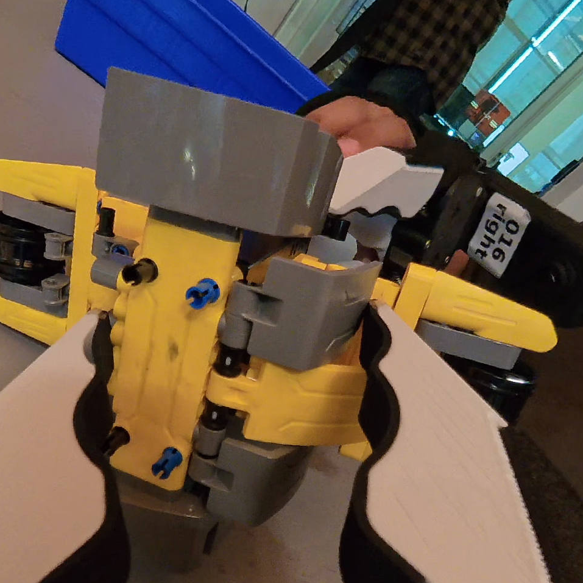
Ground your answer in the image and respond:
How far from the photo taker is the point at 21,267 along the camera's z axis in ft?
0.594

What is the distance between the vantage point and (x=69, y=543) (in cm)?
6.2

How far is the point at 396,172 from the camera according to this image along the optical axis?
0.729 ft

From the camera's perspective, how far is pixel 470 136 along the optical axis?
16.699ft

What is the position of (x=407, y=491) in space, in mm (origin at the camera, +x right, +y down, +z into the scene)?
(18, 32, 76)

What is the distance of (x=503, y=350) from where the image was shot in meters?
0.154

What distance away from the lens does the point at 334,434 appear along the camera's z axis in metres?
0.135

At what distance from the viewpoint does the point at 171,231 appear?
0.116 m

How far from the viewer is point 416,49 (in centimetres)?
183.5

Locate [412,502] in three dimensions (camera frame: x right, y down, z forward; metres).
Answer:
(0.018, 0.033, 0.074)

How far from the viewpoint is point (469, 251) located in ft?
1.028
